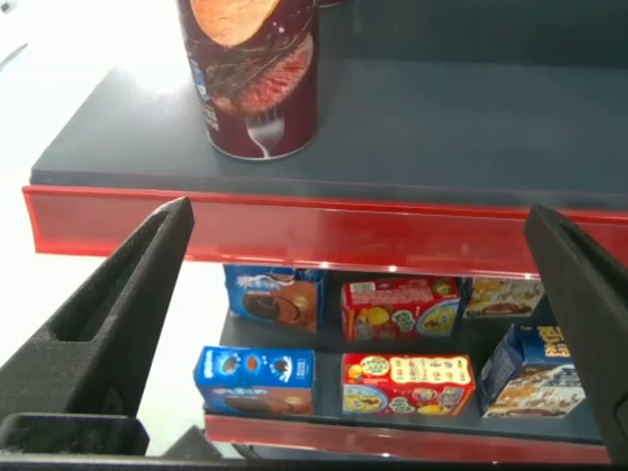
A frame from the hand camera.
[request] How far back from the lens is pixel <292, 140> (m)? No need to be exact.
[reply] 0.23m
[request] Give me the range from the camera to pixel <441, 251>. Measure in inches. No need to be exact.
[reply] 9in
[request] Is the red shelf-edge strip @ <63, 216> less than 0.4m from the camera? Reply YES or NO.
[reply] YES
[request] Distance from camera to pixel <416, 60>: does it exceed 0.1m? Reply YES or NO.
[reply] YES
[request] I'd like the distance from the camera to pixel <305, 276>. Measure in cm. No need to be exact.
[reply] 54cm
